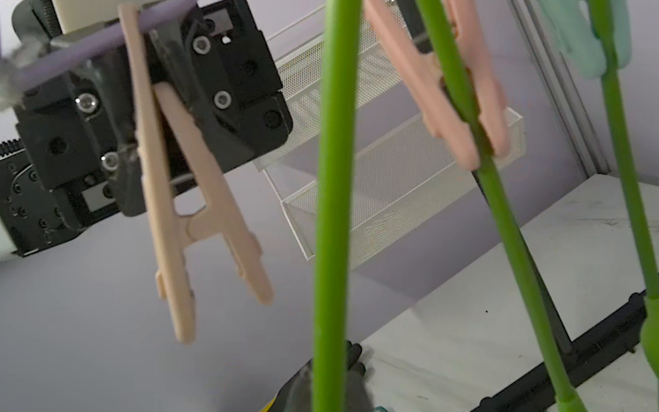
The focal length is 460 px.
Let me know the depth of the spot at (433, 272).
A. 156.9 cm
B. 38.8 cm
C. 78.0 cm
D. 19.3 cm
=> C
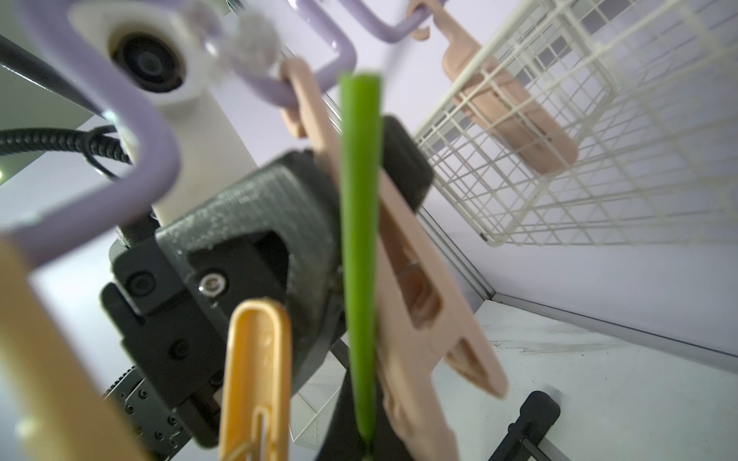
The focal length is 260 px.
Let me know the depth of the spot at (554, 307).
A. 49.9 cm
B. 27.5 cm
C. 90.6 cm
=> A
